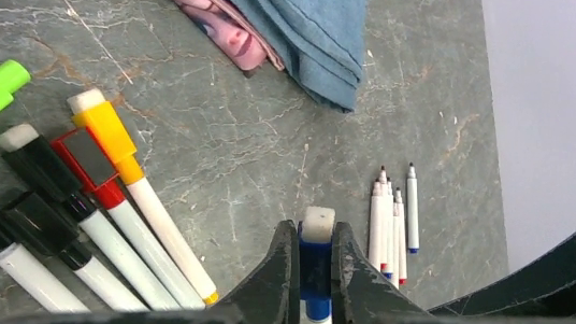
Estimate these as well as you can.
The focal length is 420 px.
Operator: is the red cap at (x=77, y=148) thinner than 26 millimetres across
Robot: yes
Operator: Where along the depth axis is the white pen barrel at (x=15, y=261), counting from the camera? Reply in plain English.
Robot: That's 142 millimetres.
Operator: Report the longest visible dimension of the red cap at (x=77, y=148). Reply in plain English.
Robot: My estimate is 34 millimetres.
